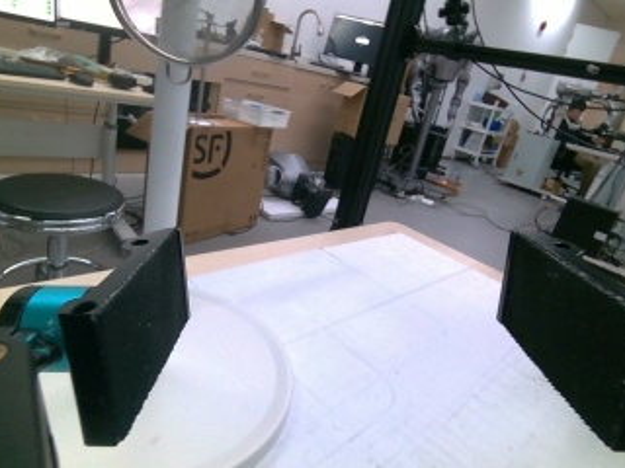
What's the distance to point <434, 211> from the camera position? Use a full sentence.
The camera is separated from point <434, 211> by 3.5 m.
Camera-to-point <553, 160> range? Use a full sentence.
From the viewpoint of this photo, point <553, 160> is 5.1 m away.
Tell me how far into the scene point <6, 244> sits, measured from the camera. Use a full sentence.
In camera coordinates, point <6, 244> has a depth of 1.6 m.
